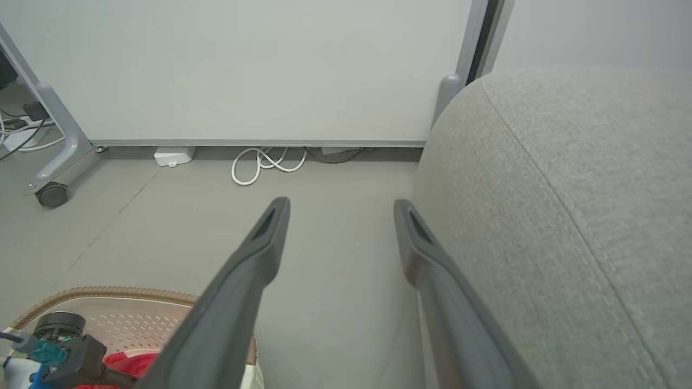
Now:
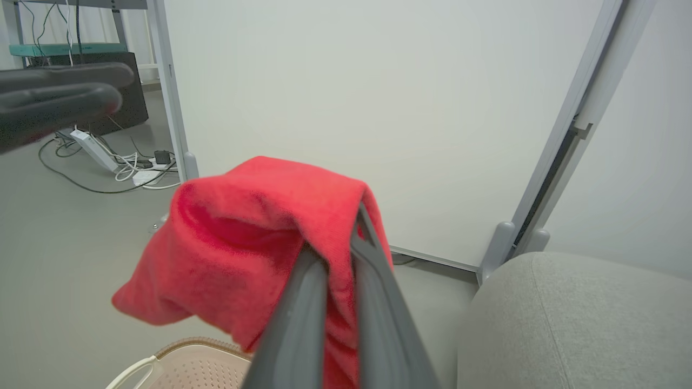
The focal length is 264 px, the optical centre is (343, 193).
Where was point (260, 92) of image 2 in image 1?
out of view
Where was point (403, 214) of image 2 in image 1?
[331, 95]
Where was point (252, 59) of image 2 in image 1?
out of view
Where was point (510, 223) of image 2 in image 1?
[455, 76]
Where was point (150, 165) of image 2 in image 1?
[23, 124]
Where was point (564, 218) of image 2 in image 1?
[513, 54]
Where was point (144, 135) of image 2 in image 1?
[15, 95]
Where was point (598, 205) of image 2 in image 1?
[550, 28]
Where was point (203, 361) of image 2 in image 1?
[95, 316]
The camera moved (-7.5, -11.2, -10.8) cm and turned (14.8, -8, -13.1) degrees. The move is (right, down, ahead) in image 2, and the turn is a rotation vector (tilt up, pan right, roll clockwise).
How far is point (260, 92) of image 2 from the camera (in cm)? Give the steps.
Match in image 1: out of view, so can't triangulate
Estimated depth ~ 69.0 cm
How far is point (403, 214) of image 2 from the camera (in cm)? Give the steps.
Match in image 1: (331, 95)
Lens distortion: small
Without the rotation = (331, 95) rotated by (-14.8, 8, 13.1) degrees = (381, 170)
Parallax in y = 170 - 214 = -44 px
Pixels from centre = 170 - 193 = -23 px
Depth = (focal length * move down - pixels from centre * move ahead) / parallax = (264 * (-11.2) - (-23) * (-10.8)) / (-44) = (-2956.8 - 248.4) / (-44) = -3205.2 / (-44) = 72.8 cm
